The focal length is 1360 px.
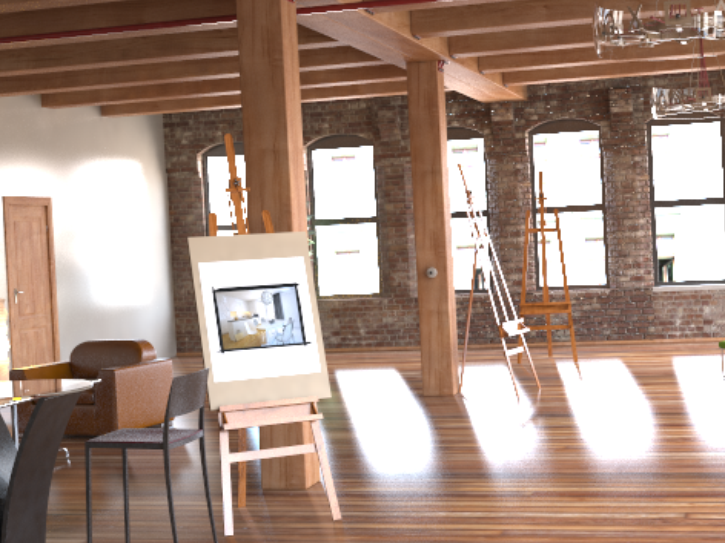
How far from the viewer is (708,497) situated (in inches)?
293

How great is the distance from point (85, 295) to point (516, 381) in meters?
5.48

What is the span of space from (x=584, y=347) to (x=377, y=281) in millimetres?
2914

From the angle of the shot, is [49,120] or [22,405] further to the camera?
[49,120]

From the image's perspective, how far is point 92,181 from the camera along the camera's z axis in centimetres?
1627

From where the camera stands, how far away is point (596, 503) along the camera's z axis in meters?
7.42

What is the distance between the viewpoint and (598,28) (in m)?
6.21

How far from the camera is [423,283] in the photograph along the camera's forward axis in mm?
12542

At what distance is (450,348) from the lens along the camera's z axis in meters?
12.5

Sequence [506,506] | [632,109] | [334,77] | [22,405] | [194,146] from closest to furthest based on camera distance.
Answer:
[506,506], [22,405], [334,77], [632,109], [194,146]

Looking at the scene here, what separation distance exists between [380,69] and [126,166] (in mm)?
4511

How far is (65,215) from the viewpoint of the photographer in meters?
15.6

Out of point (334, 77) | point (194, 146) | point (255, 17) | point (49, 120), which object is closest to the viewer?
point (255, 17)

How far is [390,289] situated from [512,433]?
25.1 feet

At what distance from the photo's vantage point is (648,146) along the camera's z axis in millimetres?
16811

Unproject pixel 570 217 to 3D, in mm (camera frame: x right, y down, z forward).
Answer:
(2620, -688, 17131)

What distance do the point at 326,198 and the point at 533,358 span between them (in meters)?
3.94

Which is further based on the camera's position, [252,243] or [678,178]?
[678,178]

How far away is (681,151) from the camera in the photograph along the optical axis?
1675cm

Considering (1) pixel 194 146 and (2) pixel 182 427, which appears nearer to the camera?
(2) pixel 182 427

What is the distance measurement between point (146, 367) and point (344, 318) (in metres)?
6.88

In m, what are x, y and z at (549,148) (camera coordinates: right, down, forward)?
(2.36, -1.57, 17.19)

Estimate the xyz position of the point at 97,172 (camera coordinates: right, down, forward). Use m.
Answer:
(-3.20, -1.20, 16.40)
